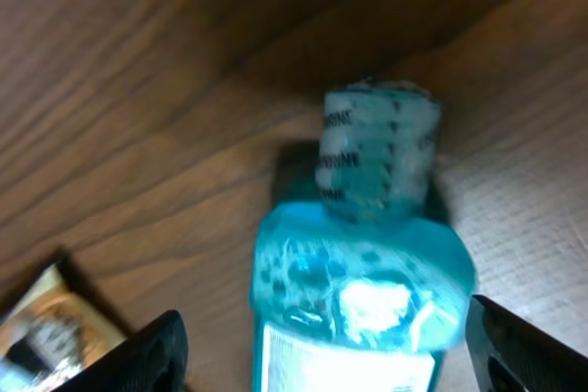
(1) How far off is the teal bottle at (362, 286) from the hand's fingertips? Reply in plain English.
Solution: The gap between the jaw tips and the teal bottle is about 2.0 cm.
(2) Estimate the vertical offset, in the gripper's frame, from the end-effector axis to the white label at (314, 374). Reply in plain English.
Solution: In the eye-in-hand camera, the up/down gap between the gripper's aim and the white label is 2.9 cm down.
(3) How far does the hand need to go straight ahead to be even with the white label? Reply in plain English.
Solution: The gripper's remaining advance to be level with the white label is 1.3 cm.
